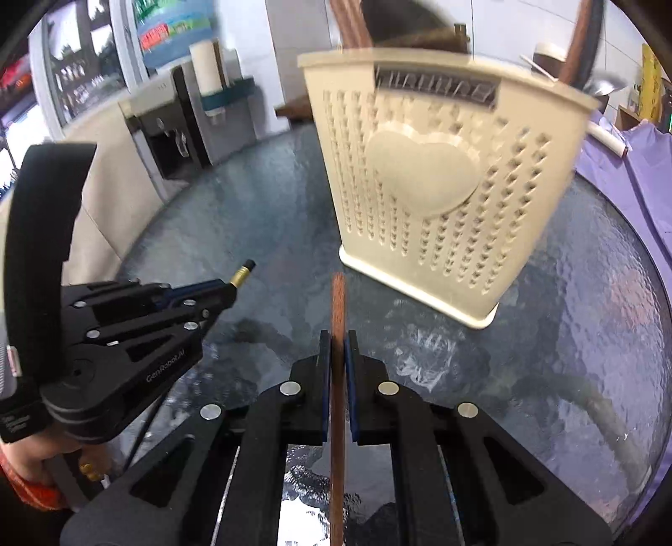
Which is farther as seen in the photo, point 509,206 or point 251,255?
point 251,255

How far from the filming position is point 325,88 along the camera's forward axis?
105 mm

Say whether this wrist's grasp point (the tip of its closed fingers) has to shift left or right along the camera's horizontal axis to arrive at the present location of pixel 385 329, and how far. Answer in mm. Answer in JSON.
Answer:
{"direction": "right", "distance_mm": 32}

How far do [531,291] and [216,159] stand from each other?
874 mm

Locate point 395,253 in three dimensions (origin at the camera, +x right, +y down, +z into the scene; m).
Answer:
(0.039, -0.012, 0.165)

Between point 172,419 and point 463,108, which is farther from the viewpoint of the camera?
point 172,419

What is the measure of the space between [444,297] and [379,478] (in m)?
0.121

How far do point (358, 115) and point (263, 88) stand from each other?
2.732 feet

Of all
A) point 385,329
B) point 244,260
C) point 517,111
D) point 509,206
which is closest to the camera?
point 517,111

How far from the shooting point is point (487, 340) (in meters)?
0.148

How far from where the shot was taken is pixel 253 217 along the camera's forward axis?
0.271 meters

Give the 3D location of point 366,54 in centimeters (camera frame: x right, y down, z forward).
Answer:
(1.3, -9.1, 7.9)

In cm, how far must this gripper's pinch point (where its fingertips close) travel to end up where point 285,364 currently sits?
5.0

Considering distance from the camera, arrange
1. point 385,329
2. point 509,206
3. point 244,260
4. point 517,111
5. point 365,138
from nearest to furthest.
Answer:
1. point 517,111
2. point 509,206
3. point 365,138
4. point 385,329
5. point 244,260

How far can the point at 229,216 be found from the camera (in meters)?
0.280

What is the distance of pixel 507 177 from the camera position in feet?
0.270

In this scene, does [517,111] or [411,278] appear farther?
[411,278]

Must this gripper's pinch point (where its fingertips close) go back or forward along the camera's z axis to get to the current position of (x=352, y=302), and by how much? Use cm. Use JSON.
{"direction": "forward", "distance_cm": 5.5}

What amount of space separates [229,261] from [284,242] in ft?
0.182

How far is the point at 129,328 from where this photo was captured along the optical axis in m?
0.083

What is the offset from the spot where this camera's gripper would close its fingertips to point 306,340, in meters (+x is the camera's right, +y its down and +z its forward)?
(-0.021, 0.010, 0.039)

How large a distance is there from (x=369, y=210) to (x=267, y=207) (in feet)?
0.536

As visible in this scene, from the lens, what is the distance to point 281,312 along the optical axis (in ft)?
0.606

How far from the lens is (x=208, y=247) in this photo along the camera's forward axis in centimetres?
24.7

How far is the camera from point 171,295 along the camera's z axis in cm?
13.0

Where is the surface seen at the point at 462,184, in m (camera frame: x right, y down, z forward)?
(0.056, -0.038, 0.099)

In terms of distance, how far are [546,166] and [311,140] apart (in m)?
0.411
